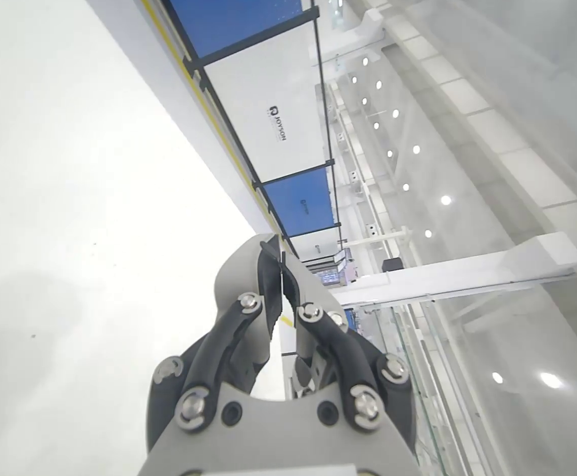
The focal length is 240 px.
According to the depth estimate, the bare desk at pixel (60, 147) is 21 cm from the camera.
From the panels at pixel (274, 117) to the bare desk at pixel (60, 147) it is 211 cm.
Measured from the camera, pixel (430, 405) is 478 cm away.
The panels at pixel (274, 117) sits 208 cm from the camera.
